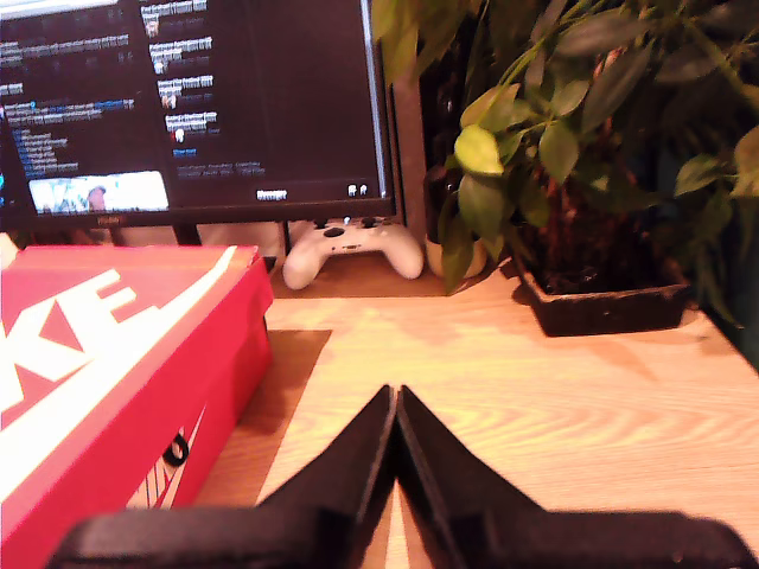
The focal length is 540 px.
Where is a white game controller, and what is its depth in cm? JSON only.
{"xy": [370, 234], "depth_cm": 60.6}
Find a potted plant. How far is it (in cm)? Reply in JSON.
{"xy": [607, 142], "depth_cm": 39.7}
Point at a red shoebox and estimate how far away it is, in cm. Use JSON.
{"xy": [133, 349], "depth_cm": 32.2}
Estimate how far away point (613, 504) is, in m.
0.318
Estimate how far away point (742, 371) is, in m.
0.404
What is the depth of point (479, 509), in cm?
7.8
